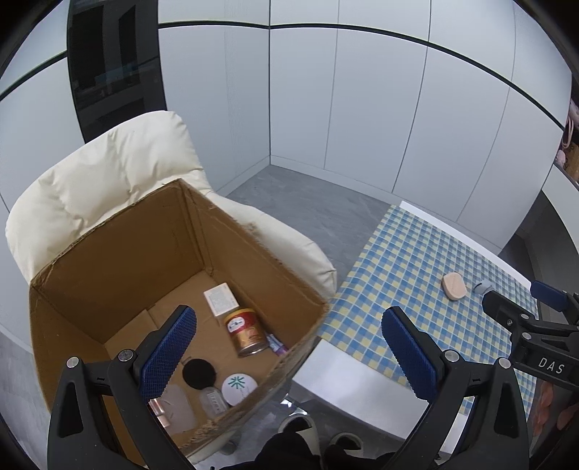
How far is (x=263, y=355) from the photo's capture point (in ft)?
1.092

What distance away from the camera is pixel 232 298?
0.347 metres

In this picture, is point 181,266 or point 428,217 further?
point 428,217

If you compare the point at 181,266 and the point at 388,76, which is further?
the point at 388,76

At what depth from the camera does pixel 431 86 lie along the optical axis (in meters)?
0.707

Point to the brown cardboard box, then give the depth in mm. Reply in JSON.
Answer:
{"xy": [109, 250], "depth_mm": 243}

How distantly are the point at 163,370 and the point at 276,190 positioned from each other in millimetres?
1363

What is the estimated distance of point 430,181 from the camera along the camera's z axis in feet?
3.455

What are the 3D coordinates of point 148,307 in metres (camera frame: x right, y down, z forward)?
(-0.273, 0.123, 0.360)

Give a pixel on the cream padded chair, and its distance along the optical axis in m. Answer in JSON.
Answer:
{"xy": [109, 170], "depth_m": 0.342}

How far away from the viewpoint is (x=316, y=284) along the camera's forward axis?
1.164ft

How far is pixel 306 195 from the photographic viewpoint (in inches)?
52.73

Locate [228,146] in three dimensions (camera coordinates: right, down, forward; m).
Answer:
(-0.337, -0.559, 1.153)

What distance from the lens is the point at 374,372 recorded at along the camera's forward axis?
27.7 centimetres

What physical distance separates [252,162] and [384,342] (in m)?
1.374

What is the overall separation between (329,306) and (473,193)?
4.337 feet

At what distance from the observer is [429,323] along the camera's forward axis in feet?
1.066

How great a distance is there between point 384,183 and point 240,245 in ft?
4.043
